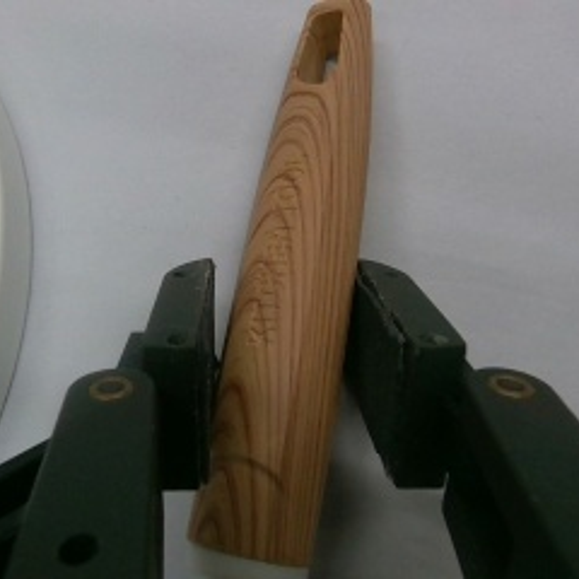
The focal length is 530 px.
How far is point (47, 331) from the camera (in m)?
0.118
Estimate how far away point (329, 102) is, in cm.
9.5
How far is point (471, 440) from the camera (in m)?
0.065
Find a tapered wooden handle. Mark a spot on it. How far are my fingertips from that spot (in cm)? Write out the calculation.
Where the fingertips would meet: pixel (293, 319), depth ≈ 11.2 cm
Tapered wooden handle: pixel (297, 290), depth ≈ 8.5 cm
Ahead = object depth - fingertip depth = 8.5 - 11.2 = -2.7 cm
Right of the fingertips ≈ -0.1 cm
Down from the fingertips ≈ -0.6 cm
Distance = √(ahead² + right² + down²) = √((-2.7)² + (-0.1)² + (-0.6)²) = 2.8 cm
